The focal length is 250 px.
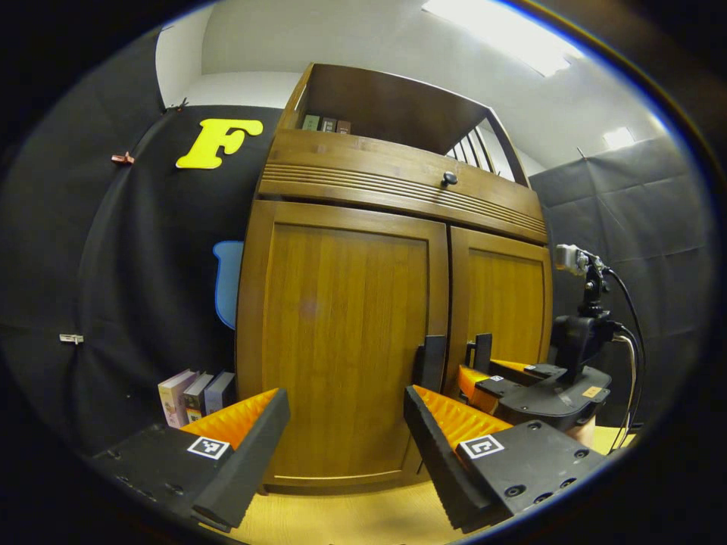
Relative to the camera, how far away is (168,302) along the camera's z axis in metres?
0.530

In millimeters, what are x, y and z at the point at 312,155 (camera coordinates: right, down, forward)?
(-70, -192, 307)

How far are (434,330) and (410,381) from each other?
86 mm

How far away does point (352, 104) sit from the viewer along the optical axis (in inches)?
23.51

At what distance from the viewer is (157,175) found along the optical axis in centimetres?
54.2

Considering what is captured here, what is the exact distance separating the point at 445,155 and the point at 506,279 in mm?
749

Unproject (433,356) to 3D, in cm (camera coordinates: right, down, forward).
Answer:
(8.6, 11.5, 26.9)

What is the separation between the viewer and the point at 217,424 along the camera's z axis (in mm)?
79

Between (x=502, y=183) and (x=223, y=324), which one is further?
(x=223, y=324)

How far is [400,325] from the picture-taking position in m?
0.298

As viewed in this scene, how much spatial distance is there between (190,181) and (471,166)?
807mm

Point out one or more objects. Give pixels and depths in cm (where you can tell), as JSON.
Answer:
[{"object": "open shelf", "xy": [385, 106], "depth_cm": 60.1}, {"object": "round knob", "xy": [449, 178], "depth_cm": 33.9}, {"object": "light wooden floor", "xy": [347, 514]}]

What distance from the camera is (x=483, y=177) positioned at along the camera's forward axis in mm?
386

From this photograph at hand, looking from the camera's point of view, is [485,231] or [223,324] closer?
[485,231]

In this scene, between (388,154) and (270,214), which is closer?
(270,214)

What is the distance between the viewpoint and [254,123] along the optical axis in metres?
0.718

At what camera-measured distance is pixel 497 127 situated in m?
0.530

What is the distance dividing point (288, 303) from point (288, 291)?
0.015 m
